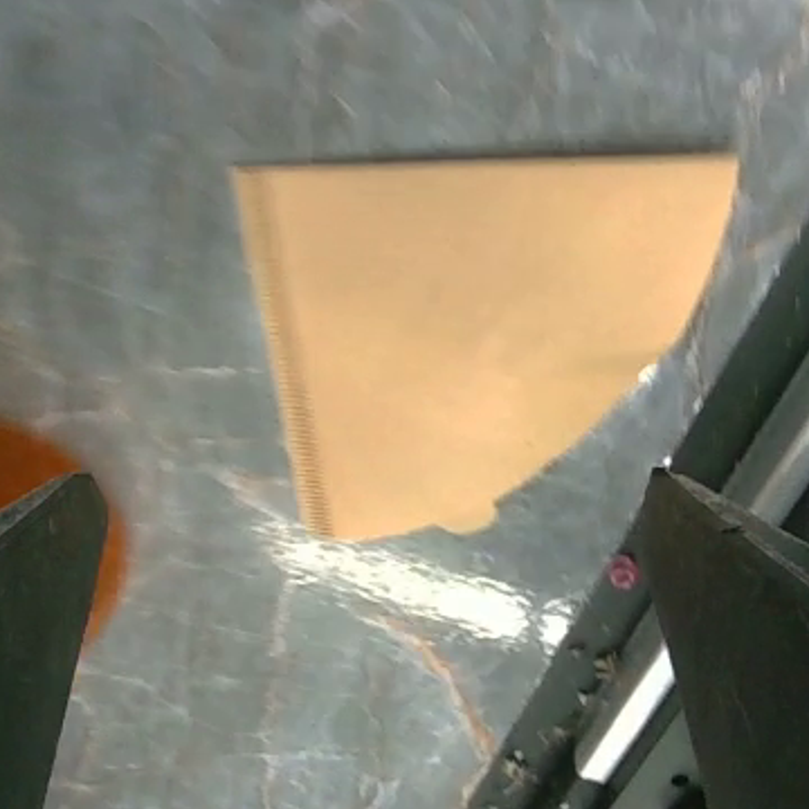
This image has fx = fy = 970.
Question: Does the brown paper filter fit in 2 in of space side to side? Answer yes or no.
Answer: No.

